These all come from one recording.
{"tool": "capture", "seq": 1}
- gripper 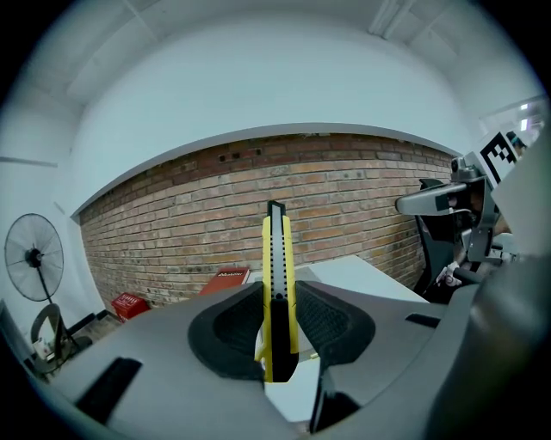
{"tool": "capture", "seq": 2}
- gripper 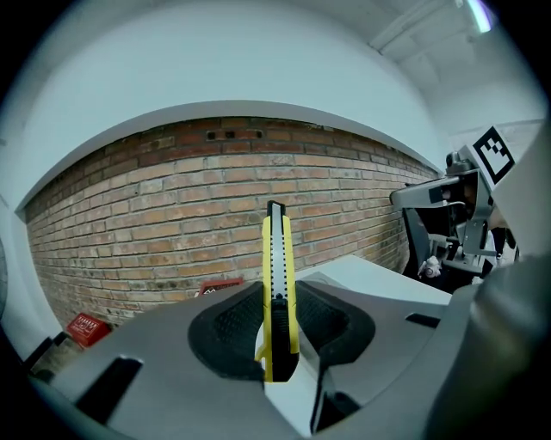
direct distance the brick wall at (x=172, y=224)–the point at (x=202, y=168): 24.0 cm
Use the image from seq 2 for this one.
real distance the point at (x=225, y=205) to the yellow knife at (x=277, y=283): 42.7 cm
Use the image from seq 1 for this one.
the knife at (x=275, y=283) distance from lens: 10.1 cm
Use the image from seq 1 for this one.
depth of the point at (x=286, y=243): 11.3 cm
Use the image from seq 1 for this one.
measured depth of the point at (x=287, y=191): 62.8 cm
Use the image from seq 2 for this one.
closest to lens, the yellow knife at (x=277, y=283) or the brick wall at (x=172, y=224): The yellow knife
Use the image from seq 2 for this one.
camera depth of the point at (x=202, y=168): 42.8 cm
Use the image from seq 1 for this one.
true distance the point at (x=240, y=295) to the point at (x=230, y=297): 0.8 cm
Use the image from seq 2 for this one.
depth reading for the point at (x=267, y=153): 49.3 cm
